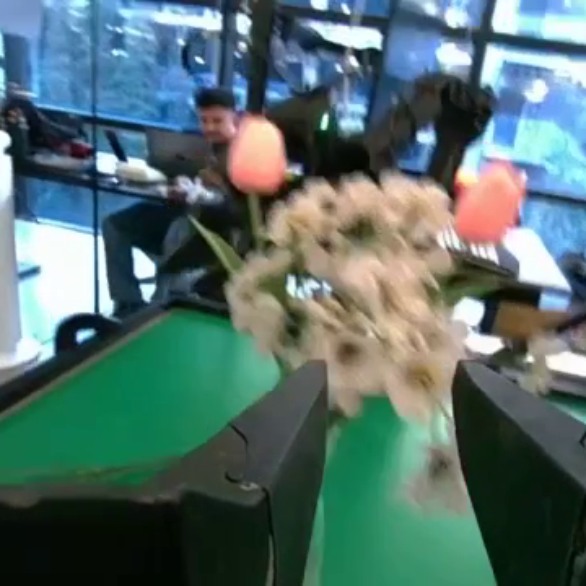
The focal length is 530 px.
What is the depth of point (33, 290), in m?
2.972
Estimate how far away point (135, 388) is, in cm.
63.7
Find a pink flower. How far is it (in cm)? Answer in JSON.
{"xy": [256, 152], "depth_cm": 33.4}
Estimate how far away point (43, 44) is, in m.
3.422
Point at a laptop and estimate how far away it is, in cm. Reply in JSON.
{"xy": [179, 152], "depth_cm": 244.3}
